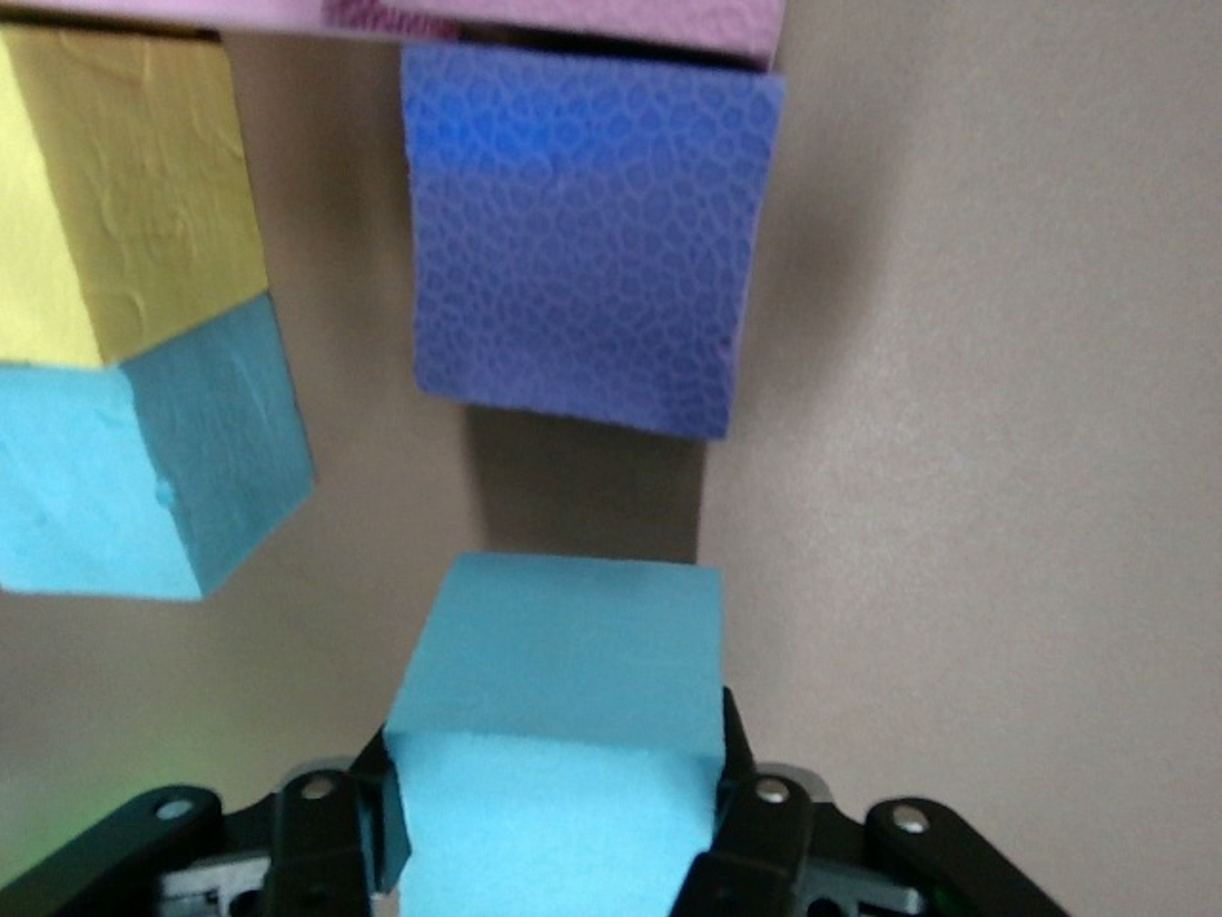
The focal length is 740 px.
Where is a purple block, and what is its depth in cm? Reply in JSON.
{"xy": [594, 232], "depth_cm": 11.9}
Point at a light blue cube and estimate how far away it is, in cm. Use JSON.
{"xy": [558, 734], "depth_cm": 12.7}
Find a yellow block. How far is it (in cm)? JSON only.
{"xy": [117, 190], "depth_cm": 14.6}
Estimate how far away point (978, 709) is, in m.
0.216
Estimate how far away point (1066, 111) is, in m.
0.147
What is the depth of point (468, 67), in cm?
11.2
